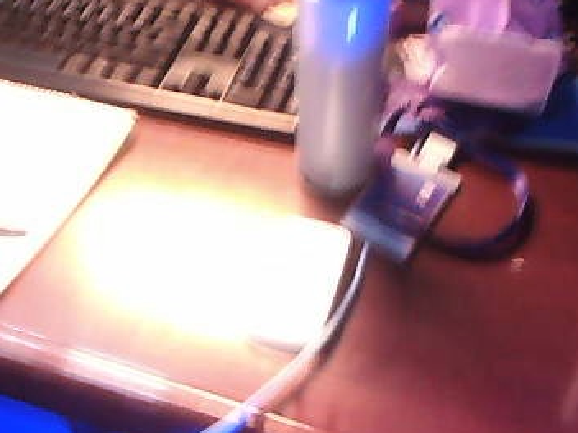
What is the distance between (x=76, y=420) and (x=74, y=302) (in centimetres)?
7.9

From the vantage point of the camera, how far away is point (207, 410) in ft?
1.541

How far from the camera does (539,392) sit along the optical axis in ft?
1.557

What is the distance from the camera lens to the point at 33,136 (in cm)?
63.9

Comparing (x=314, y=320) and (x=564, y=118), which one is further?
(x=564, y=118)

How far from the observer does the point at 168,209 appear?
593mm

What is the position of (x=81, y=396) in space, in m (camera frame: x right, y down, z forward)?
(-0.135, 0.116, 0.491)

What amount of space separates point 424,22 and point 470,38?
0.184 metres

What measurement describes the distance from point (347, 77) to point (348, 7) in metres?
0.056

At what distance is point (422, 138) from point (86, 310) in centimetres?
31.4

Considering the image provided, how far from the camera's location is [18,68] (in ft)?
2.275

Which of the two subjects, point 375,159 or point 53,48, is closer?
point 375,159

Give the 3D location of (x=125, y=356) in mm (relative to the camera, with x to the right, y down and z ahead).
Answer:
(-108, 92, 496)

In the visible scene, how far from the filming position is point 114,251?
561 millimetres

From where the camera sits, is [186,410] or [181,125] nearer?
[186,410]

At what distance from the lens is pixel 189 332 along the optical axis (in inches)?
20.08

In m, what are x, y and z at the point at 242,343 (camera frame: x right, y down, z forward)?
(-0.031, 0.085, 0.503)

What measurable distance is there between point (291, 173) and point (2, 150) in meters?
0.246

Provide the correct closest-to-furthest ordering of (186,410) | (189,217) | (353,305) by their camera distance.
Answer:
(186,410)
(353,305)
(189,217)

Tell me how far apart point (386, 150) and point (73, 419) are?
0.322 m

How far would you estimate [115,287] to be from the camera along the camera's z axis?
0.537 m

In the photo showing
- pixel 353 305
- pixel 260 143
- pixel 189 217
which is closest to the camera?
pixel 353 305

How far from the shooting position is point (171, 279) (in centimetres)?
54.2
